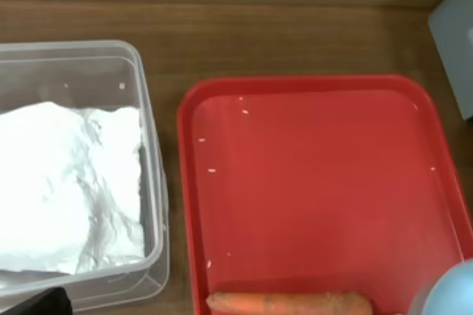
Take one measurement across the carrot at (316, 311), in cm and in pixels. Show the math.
True size ≈ 13.5 cm
Endpoints: (220, 311), (372, 311)
Size in the image = 372 - 220 = 152 px
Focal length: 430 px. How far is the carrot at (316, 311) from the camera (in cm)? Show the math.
Depth = focal length × true size / size in the image = 430 × 13.5 / 152 = 38.2 cm
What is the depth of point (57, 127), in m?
0.350
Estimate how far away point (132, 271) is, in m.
0.326
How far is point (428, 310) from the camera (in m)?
0.305
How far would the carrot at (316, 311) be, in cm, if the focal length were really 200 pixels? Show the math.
Depth = focal length × true size / size in the image = 200 × 13.5 / 152 = 17.8 cm
